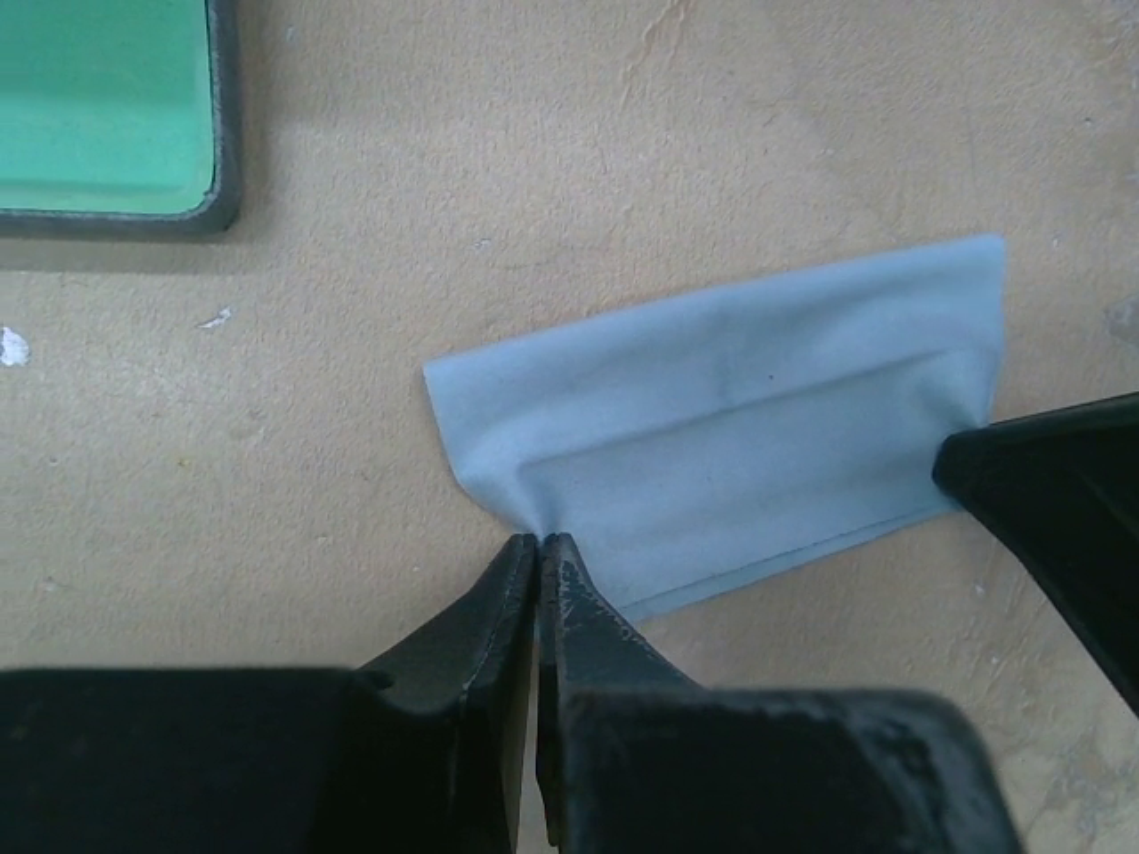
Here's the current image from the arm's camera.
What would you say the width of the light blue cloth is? 68 millimeters
